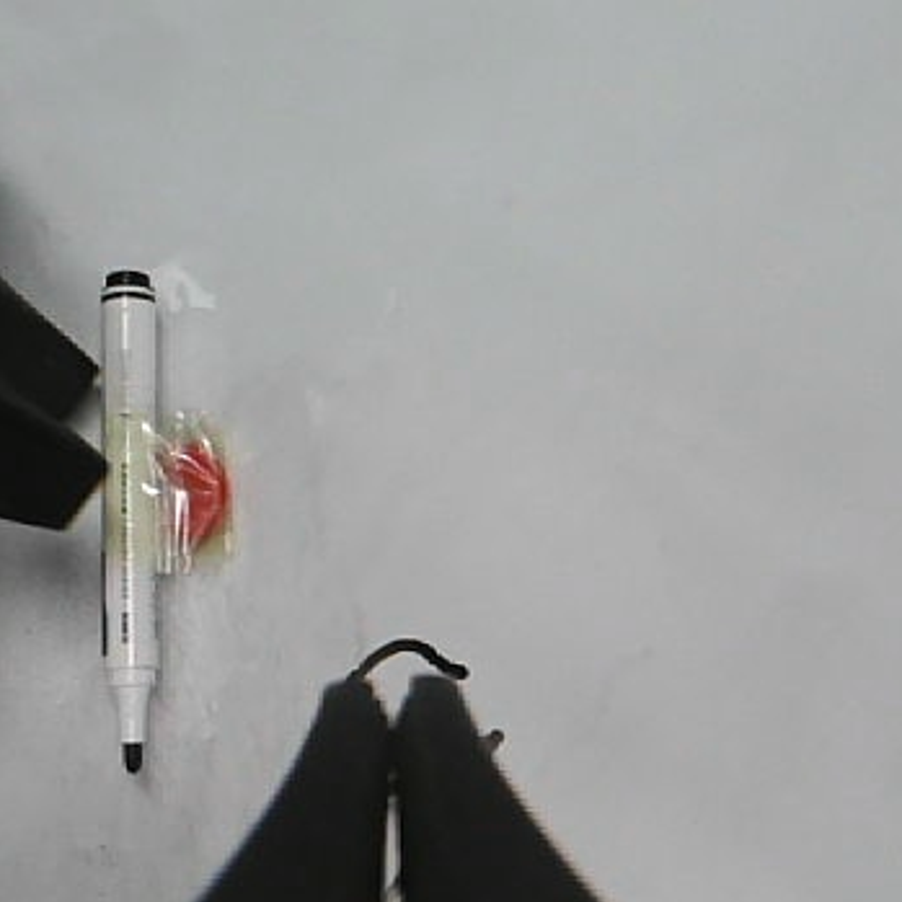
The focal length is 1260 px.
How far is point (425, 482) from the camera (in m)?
0.341
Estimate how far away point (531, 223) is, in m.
0.344
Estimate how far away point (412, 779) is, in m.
0.091
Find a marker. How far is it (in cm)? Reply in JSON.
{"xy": [133, 515], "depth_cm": 35.5}
